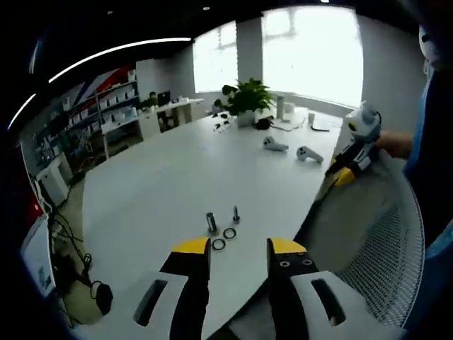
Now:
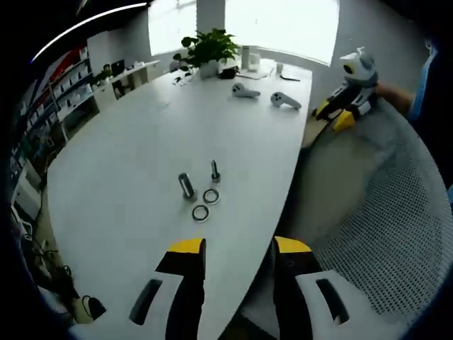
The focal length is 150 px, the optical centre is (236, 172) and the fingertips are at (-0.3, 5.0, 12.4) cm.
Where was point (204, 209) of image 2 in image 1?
[222, 242]
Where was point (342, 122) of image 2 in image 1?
[344, 179]
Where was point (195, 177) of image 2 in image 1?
[218, 216]
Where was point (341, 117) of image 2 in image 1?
[344, 175]
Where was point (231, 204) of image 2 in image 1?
[244, 242]
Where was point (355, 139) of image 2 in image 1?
[359, 193]
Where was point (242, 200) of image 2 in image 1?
[254, 240]
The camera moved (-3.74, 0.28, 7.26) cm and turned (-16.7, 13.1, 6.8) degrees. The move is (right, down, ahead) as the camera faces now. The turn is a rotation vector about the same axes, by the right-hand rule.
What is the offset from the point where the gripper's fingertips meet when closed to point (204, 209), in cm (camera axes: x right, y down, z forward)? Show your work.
Match in image 1: (222, 242)
Lens distortion: too large to triangulate
Depth ≈ 28.1 cm
Right of the camera ≈ -6.2 cm
Down from the camera ≈ 7.1 cm
Offset = (right, down, depth) - fingertips = (-6.2, 7.1, 28.1) - (-0.3, 5.0, 12.4) = (-5.9, 2.1, 15.7) cm
Between the fingers? no
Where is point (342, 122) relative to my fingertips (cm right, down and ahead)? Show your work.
Match in image 1: (344, 179)
Lens distortion: too large to triangulate
Depth ≈ 21.4 cm
Right of the camera ≈ 19.7 cm
Down from the camera ≈ -9.4 cm
Offset = (right, down, depth) - fingertips = (19.7, -9.4, 21.4) - (-0.3, 5.0, 12.4) = (20.0, -14.4, 9.0) cm
Between the fingers? no
